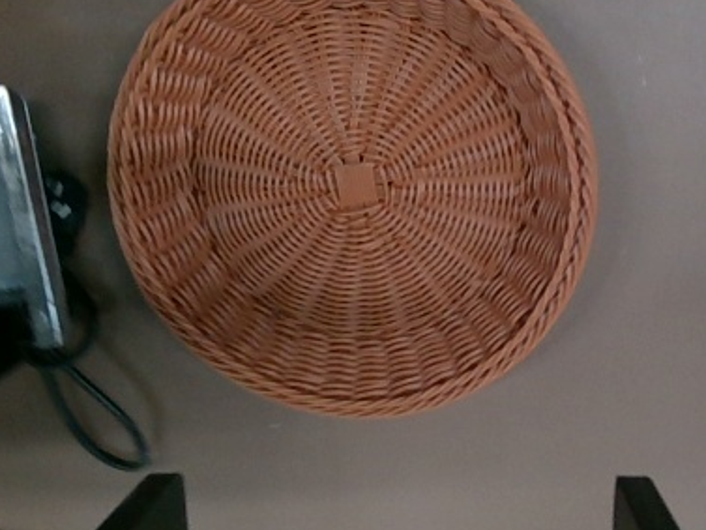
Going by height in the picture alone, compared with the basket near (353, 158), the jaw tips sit lower.
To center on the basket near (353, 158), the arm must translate left.
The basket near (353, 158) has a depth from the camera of 46.9 cm.
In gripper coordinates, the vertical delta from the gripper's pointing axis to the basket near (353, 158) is 6.2 cm up.
